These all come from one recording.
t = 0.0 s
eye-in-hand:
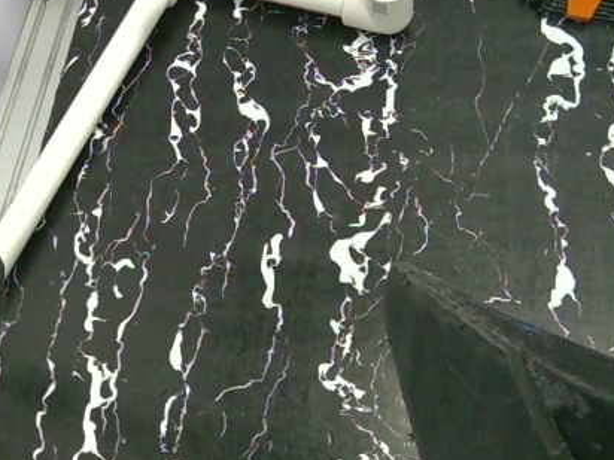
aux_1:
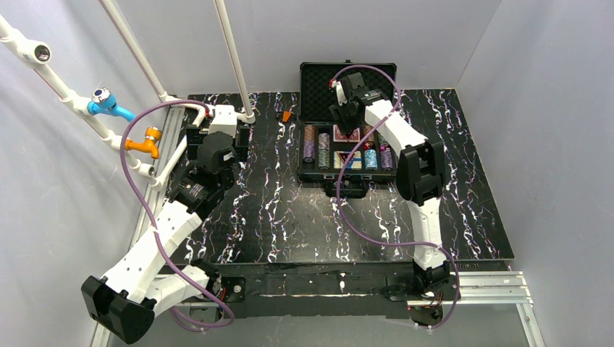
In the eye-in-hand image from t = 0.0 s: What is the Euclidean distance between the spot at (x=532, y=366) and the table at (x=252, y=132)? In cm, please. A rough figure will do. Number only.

41

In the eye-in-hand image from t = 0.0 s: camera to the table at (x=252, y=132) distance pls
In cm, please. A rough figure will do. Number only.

48

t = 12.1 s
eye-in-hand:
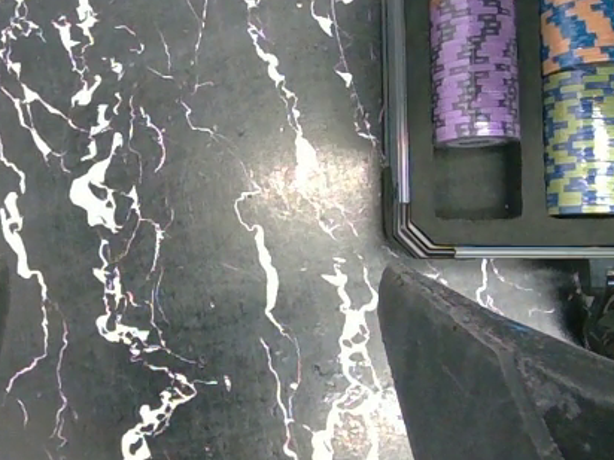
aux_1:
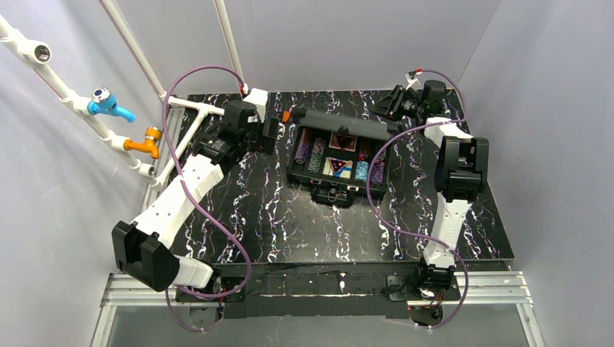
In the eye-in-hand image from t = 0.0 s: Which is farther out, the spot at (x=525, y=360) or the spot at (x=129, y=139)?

spot at (x=129, y=139)

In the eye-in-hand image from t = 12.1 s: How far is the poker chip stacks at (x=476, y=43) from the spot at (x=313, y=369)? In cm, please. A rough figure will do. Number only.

19

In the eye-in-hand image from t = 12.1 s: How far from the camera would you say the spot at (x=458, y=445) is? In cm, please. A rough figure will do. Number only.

11

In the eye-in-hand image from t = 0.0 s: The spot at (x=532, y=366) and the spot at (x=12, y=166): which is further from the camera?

spot at (x=12, y=166)

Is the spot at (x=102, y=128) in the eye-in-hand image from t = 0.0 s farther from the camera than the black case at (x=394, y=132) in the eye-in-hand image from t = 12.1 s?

Yes.

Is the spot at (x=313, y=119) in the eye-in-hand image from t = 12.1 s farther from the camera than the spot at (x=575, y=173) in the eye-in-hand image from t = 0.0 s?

No.

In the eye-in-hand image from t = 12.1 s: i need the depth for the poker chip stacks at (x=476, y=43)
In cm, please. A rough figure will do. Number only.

31

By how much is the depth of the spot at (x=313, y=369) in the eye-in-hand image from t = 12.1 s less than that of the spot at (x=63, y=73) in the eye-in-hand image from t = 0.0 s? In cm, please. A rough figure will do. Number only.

16

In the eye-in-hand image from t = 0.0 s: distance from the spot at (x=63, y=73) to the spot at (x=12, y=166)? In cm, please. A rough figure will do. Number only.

9

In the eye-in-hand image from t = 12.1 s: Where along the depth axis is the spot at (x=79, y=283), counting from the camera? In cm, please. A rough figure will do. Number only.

37

